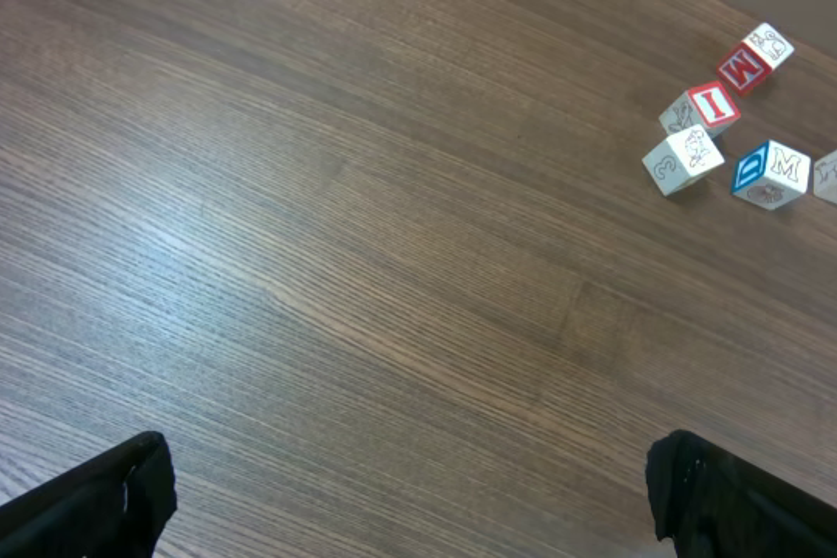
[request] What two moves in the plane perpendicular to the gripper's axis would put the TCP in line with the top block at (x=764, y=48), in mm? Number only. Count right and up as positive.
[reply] (242, 65)
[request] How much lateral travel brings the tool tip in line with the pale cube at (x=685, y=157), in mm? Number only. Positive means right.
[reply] 166
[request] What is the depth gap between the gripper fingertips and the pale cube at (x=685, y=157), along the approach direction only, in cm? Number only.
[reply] 24.5
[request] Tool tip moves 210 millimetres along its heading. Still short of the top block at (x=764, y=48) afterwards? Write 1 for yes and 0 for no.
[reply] 1
